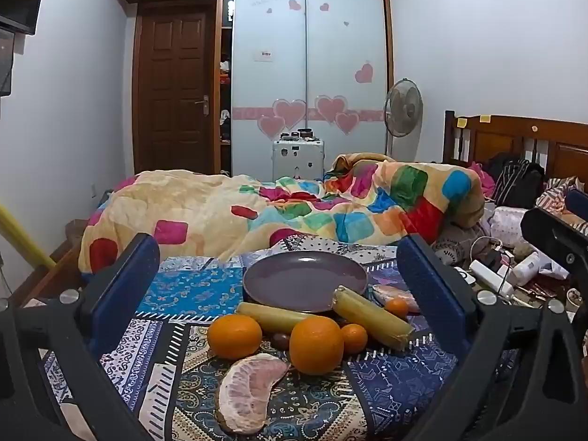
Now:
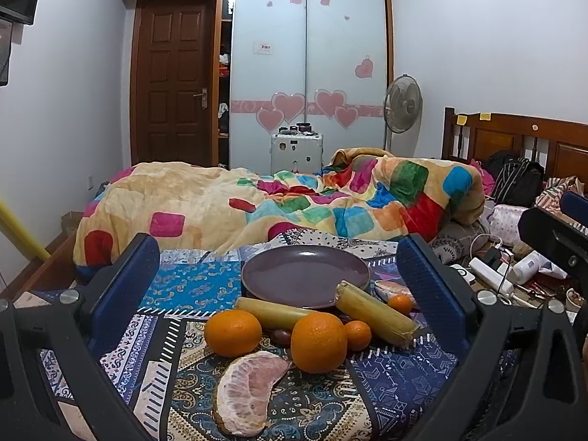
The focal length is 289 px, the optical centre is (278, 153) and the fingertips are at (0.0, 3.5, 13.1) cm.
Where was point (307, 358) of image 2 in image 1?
[304, 360]
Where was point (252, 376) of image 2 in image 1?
[253, 377]
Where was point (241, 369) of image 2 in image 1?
[241, 371]
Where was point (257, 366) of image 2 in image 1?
[258, 367]
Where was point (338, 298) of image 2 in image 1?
[335, 303]
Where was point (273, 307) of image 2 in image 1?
[274, 311]
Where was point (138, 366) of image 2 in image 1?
[144, 369]
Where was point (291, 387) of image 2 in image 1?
[289, 387]
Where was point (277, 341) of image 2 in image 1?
[276, 344]
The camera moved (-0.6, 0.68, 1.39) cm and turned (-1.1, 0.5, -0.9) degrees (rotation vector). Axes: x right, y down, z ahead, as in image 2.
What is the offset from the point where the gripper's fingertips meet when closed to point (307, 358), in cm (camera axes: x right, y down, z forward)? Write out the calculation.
Match in image 1: (304, 360)
Lens distortion: too large to triangulate
Depth ≈ 21.3 cm
Right of the camera ≈ 2.6 cm
Down from the camera ≈ 18.7 cm
From the fingertips = (right, down, depth) - fingertips = (2.6, 18.7, 21.3) - (0.0, 3.5, 13.1) = (2.6, 15.2, 8.2) cm
If I closed now, would that point be between the fingertips? no
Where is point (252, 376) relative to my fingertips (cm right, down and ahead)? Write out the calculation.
Match in image 1: (253, 377)
Lens distortion: too large to triangulate
Depth ≈ 20.7 cm
Right of the camera ≈ -2.4 cm
Down from the camera ≈ 20.5 cm
From the fingertips = (right, down, depth) - fingertips = (-2.4, 20.5, 20.7) - (0.0, 3.5, 13.1) = (-2.4, 17.0, 7.6) cm
If I closed now, would that point be between the fingertips? no
